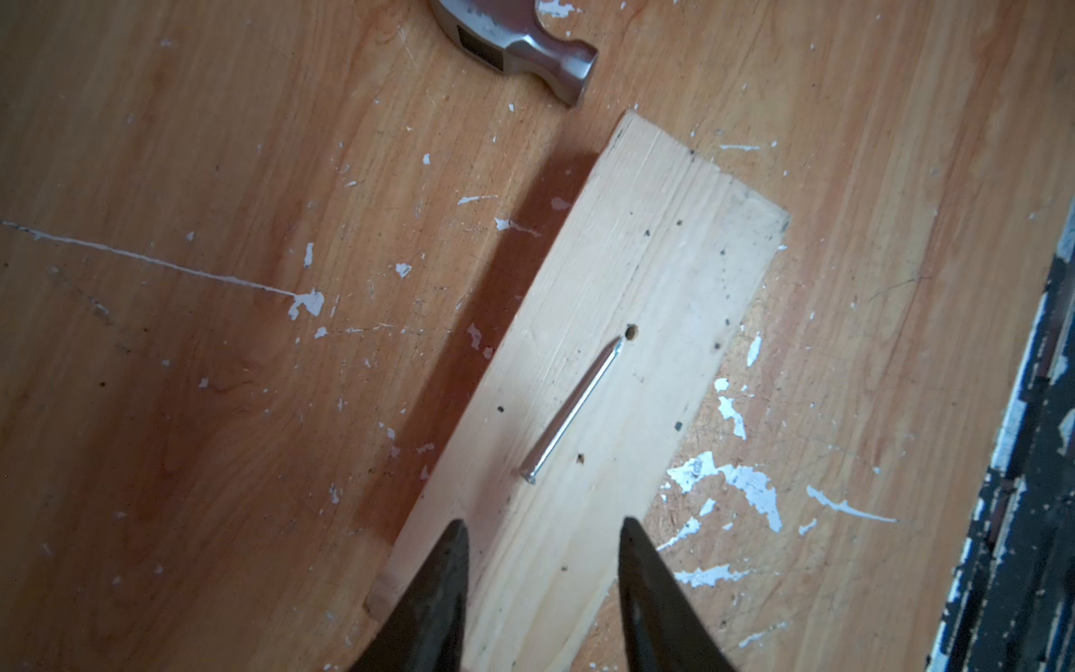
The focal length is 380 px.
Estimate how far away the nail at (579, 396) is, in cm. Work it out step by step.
Actual size: about 6.1 cm
Endpoints: (524, 479), (620, 335)
Size in the image = sqrt((620 - 524)^2 + (479 - 335)^2) = 173 px
Distance from the camera = focal length * actual size / size in the image = 380 * 6.1 / 173 = 13.4 cm
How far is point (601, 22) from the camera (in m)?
0.189
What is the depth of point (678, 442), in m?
0.145
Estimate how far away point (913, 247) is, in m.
0.196
